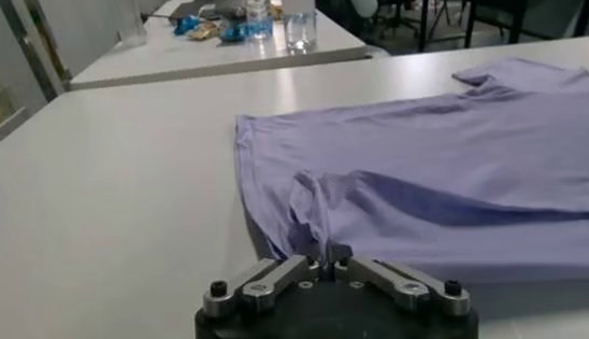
Give me the depth of the spot at (85, 10). Report lengths in centimeters. Round it. Just the number.
Answer: 236
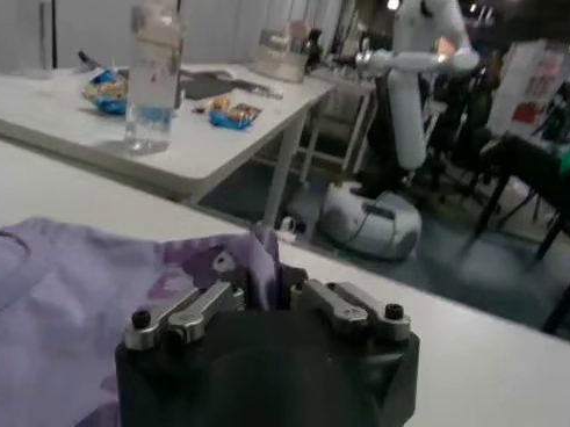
Give me the depth of the spot at (203, 174). Report lengths in centimeters. Round it. Just the number.
Answer: 55
